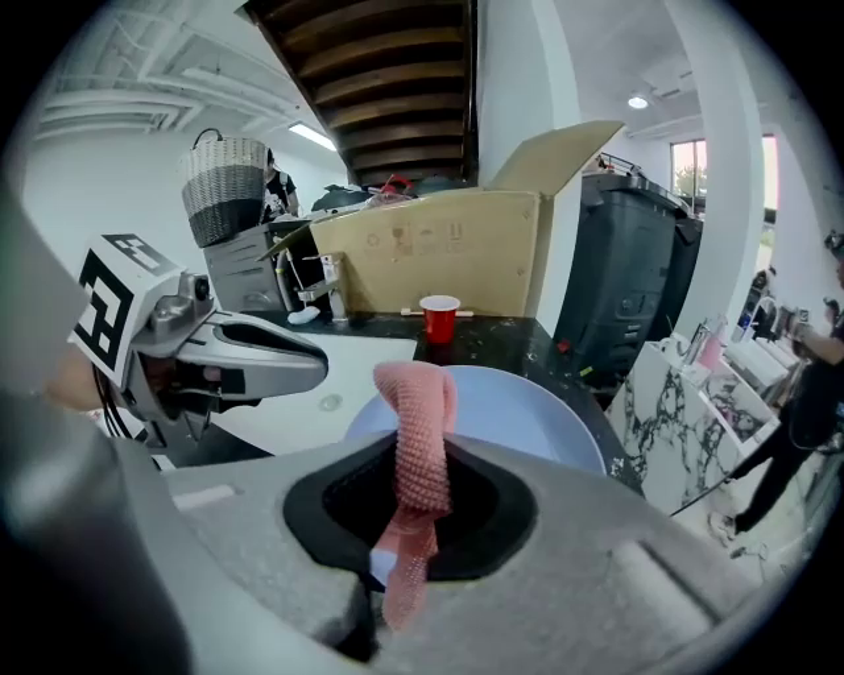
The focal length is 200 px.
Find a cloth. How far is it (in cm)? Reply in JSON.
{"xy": [420, 392], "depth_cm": 9.8}
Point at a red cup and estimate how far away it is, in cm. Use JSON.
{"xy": [441, 313], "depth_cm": 35.2}
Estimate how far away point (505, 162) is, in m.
0.638
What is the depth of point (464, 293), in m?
0.462
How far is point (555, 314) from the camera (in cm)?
66.2
